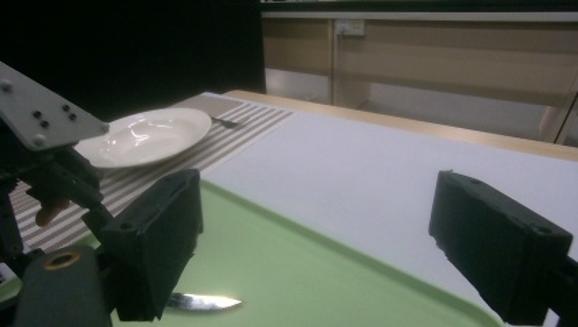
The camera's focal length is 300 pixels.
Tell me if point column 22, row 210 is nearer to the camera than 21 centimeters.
no
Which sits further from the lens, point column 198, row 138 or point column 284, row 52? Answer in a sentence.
That would be point column 284, row 52.
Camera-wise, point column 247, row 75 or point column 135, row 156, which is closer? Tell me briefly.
Point column 135, row 156, it seems.
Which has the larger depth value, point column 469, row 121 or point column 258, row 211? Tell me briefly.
Probably point column 469, row 121.
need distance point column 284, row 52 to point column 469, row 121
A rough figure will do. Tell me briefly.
About 107 centimeters.
